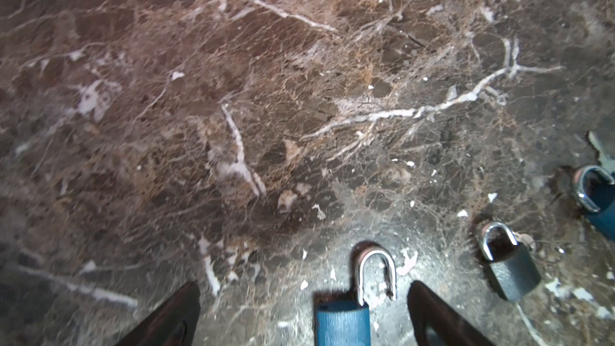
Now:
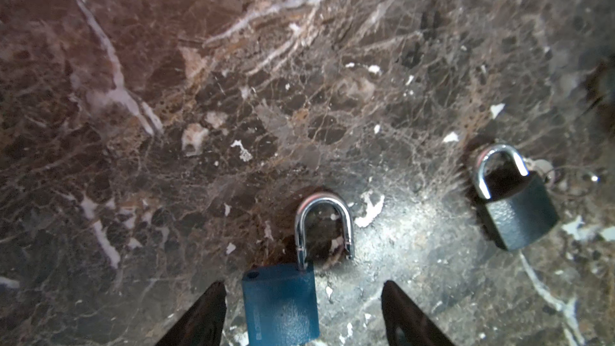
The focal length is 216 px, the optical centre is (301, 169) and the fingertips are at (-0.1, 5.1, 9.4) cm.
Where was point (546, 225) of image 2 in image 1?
[533, 283]
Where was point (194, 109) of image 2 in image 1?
[289, 180]
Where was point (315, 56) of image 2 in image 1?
[372, 153]
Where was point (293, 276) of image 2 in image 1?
[354, 310]
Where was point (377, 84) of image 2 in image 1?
[412, 174]
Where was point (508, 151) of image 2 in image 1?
[502, 227]
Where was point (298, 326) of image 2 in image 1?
out of view
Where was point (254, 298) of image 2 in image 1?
[325, 326]
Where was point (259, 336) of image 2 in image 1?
out of view
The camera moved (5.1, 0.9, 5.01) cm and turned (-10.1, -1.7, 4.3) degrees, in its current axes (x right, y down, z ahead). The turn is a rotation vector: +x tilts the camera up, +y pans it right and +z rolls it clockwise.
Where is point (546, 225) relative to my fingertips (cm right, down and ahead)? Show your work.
Same point in image 1: (533, 283)
Lens distortion: small
With the camera's turn undone = (533, 283) rotated by (10.1, 1.7, -4.3) degrees = (537, 224)
Parallax in x = 537 - 546 = -9 px, too small to triangulate
Depth by eye ≈ 11.0 cm
Right of the camera ≈ 12.5 cm
Down from the camera ≈ 2.7 cm
From the fingertips = (right, down, depth) - fingertips = (12.5, 2.7, 11.0) - (-0.1, 5.1, 9.4) = (12.6, -2.4, 1.6) cm
Between the fingers? no
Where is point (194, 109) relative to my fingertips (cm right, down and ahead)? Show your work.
Same point in image 1: (289, 180)
Lens distortion: small
With the camera's turn undone = (289, 180) rotated by (10.1, 1.7, -4.3) degrees = (295, 142)
Parallax in x = 295 - 194 = 101 px
Pixels from centre = 295 - 301 = -6 px
Depth = (focal length * move right - pixels from centre * move ahead) / parallax = (216 * 5.1 - (-6) * 5.01) / 101 = (1101.6 - (-30.06)) / 101 = 1131.66 / 101 = 11.2 cm
Right of the camera ≈ -5.5 cm
Down from the camera ≈ -2.9 cm
From the fingertips = (right, down, depth) - fingertips = (-5.5, -2.9, 11.2) - (-0.1, 5.1, 9.4) = (-5.4, -8.0, 1.8) cm
Between the fingers? no
